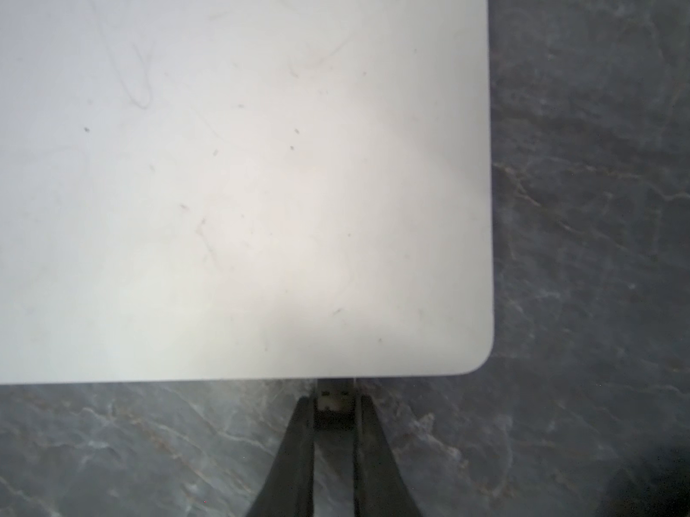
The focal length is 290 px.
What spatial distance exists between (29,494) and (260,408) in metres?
0.091

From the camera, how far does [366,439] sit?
0.257 feet

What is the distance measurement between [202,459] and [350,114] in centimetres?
11.5

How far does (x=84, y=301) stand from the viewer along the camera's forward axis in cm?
8.1

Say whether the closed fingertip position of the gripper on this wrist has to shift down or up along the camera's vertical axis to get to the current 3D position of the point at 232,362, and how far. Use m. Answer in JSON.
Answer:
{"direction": "up", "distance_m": 0.020}

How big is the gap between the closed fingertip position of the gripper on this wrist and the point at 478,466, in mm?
51

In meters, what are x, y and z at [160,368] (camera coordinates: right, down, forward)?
(-0.054, 0.030, 0.083)

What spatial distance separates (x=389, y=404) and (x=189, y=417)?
6.8cm

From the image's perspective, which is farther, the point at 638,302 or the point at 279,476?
the point at 638,302

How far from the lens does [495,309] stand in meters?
0.097

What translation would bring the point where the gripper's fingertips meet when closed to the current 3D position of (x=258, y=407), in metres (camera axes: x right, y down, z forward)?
(-0.025, -0.001, 0.001)

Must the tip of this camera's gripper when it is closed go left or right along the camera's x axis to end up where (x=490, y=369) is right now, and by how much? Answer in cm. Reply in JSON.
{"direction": "right", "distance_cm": 5.2}

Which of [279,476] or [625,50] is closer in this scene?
[279,476]

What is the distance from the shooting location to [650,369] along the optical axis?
0.099 metres

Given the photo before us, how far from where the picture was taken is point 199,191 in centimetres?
8.0

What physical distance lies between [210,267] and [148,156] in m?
0.034

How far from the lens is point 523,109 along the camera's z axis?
9.3 centimetres

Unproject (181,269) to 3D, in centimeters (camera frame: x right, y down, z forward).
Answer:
(-4.7, 0.3, 8.1)

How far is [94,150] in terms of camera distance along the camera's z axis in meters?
0.078

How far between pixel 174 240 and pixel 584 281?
0.126 metres

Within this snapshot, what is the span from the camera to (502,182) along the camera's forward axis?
9.4 centimetres

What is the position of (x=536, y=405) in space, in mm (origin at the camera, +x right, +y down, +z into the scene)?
(62, 45, 99)

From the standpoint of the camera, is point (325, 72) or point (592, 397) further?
point (592, 397)

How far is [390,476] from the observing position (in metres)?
0.068

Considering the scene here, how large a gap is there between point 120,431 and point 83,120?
0.313ft
